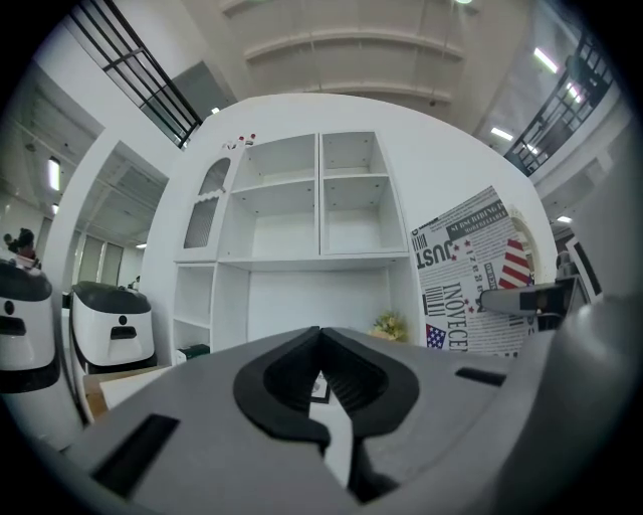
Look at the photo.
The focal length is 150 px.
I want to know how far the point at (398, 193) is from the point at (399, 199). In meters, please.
0.03 meters.

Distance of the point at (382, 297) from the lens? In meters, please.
0.64 meters.

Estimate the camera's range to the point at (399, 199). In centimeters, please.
49 centimeters.

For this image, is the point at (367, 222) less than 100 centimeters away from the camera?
Yes.

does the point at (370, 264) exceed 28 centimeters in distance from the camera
Yes.

